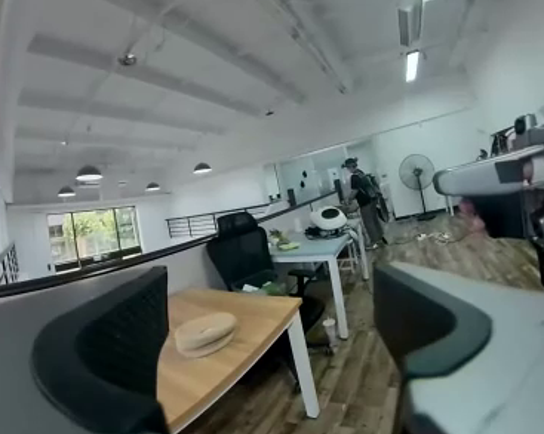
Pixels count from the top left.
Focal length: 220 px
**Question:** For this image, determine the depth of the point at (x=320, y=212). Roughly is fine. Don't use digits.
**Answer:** two hundred twenty-four centimetres

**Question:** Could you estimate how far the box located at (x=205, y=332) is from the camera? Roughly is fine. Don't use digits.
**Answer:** seventy-nine centimetres

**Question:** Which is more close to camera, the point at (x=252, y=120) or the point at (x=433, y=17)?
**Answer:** the point at (x=433, y=17)

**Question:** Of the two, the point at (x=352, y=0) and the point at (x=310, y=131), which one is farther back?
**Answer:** the point at (x=310, y=131)

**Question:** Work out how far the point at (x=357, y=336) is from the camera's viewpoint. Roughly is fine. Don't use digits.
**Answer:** one hundred seventy-three centimetres

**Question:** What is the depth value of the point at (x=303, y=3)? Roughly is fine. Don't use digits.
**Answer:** one hundred ninety-three centimetres

